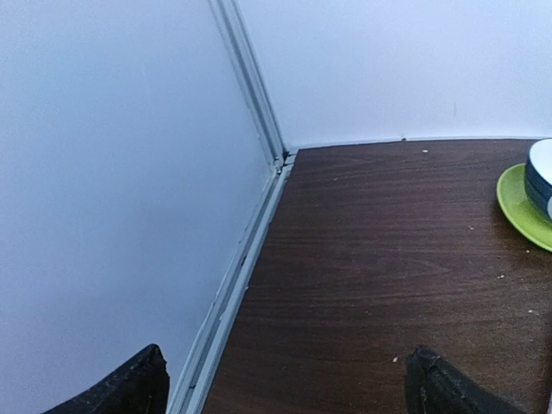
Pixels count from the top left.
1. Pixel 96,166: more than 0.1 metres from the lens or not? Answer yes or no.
Yes
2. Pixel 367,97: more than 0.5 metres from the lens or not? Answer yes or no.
No
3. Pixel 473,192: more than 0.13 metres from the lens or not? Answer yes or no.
Yes
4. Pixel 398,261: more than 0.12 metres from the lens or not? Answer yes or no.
Yes
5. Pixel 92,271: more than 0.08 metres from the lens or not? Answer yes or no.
Yes
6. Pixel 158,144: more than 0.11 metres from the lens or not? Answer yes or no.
Yes
